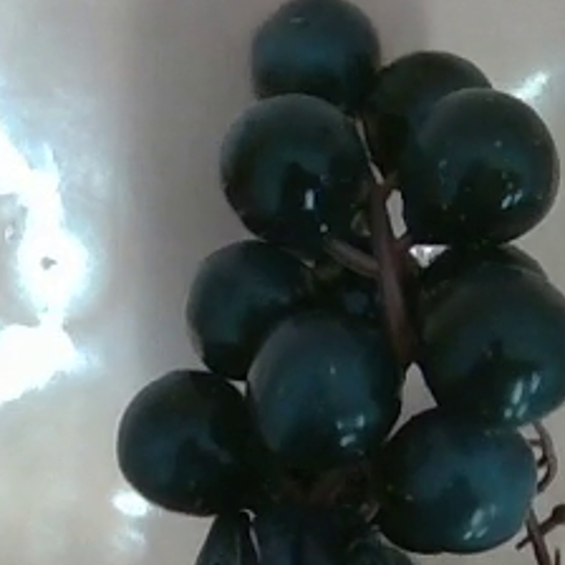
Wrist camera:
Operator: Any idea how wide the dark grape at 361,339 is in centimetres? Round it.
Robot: 2 cm.
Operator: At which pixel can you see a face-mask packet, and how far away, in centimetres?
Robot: Not in frame.
